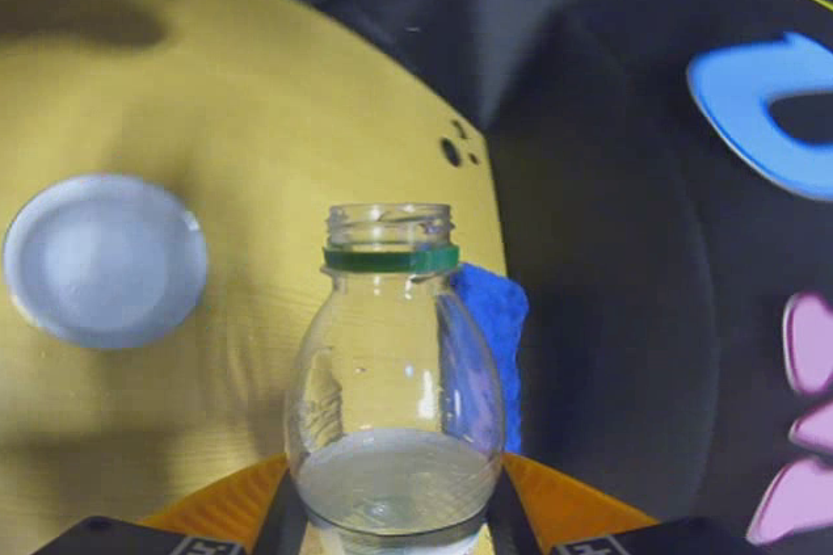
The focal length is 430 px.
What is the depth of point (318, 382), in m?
0.103
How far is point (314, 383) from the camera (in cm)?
10.4
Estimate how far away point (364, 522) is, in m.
0.102
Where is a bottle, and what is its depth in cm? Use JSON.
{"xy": [395, 400], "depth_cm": 9.9}
